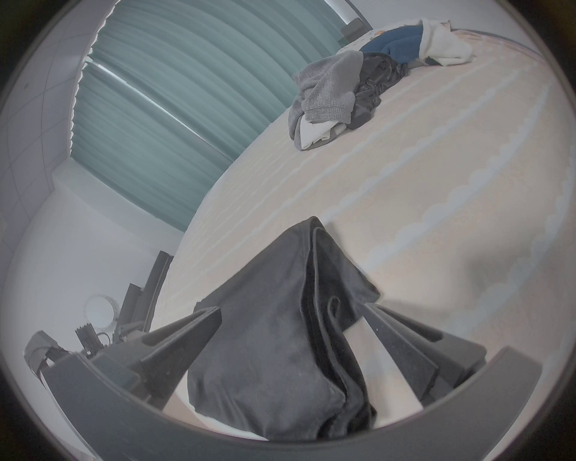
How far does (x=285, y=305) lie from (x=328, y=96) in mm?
302

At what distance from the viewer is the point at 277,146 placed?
492 millimetres

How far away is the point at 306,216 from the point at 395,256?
0.123 meters

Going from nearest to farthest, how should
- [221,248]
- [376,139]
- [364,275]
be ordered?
[364,275], [376,139], [221,248]

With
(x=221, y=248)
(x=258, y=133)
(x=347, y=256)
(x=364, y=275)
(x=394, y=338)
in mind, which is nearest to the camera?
(x=394, y=338)

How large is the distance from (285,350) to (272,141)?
68.9 cm

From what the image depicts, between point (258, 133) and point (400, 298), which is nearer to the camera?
point (400, 298)

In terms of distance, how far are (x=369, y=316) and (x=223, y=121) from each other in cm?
172.3

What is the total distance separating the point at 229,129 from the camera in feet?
4.266

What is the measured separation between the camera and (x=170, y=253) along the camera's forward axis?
2.077 meters

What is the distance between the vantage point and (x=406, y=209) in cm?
11.7

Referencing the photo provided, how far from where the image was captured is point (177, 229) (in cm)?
229.5

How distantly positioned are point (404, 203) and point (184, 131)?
1.892 metres

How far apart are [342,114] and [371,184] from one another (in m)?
0.146

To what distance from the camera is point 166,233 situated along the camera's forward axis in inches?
83.88

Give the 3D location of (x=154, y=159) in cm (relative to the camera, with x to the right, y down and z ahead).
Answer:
(-159.4, -85.1, 139.3)

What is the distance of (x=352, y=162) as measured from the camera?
0.195m

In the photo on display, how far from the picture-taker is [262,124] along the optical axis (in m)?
1.290

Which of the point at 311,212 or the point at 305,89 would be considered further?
the point at 305,89

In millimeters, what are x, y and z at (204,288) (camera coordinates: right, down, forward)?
(-196, 136, 330)

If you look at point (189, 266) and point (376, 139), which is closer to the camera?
point (376, 139)

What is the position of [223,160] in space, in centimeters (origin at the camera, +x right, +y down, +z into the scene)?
(-70.4, -76.8, 154.6)

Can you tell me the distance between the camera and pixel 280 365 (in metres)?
0.103
